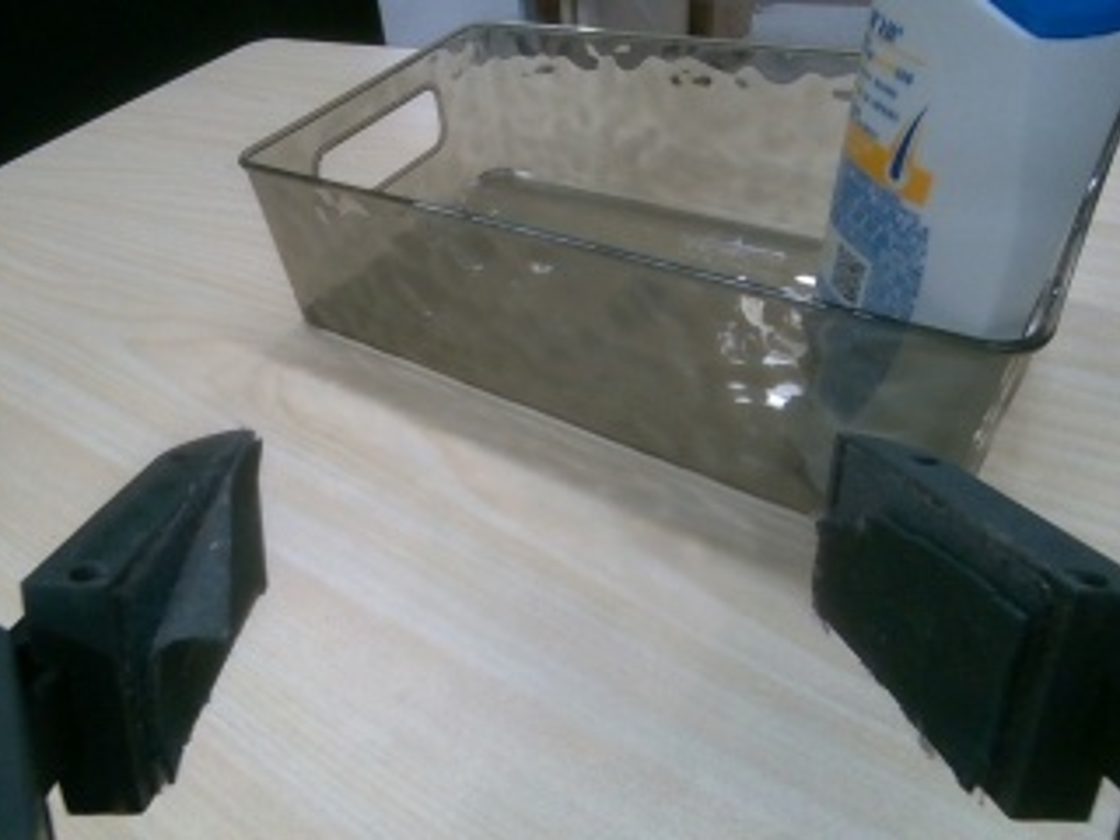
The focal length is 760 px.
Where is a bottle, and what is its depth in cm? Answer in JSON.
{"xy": [995, 78], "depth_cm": 13.2}
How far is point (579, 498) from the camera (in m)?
0.243
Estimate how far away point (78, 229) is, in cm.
44.1
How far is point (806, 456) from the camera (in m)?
0.207
